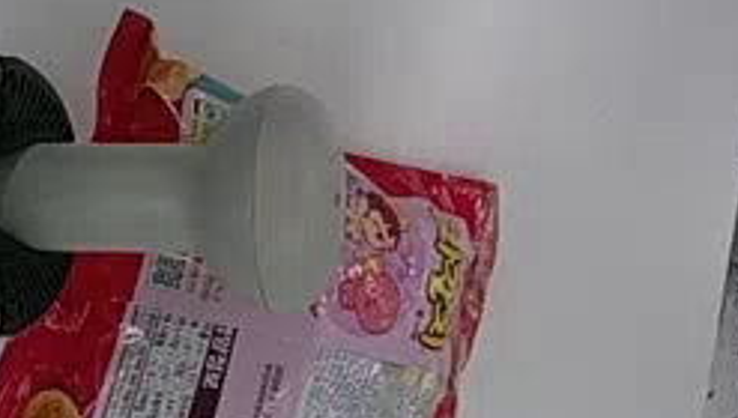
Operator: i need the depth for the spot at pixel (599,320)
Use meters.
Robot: 0.445
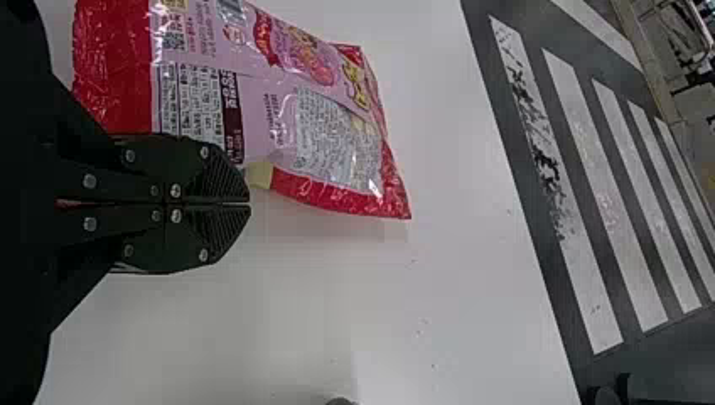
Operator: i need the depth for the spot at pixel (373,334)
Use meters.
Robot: 0.282
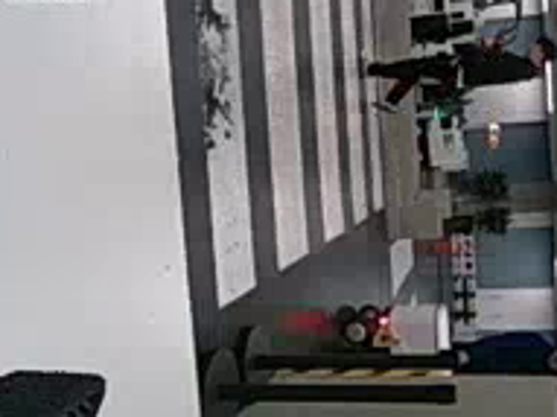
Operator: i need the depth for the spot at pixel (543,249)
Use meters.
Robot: 11.338
